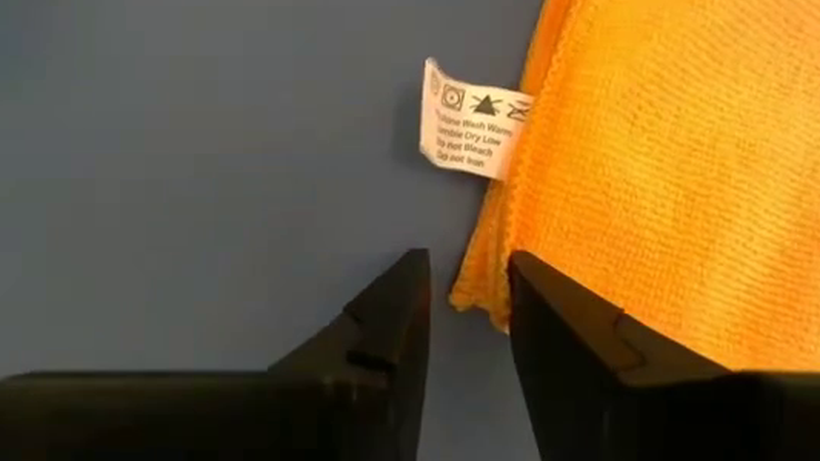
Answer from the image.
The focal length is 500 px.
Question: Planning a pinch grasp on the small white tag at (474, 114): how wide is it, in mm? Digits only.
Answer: 24

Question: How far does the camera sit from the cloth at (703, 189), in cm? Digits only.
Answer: 12.3

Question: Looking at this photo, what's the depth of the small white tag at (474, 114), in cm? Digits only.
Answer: 11.8

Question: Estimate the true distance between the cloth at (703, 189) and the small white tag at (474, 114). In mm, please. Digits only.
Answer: 60

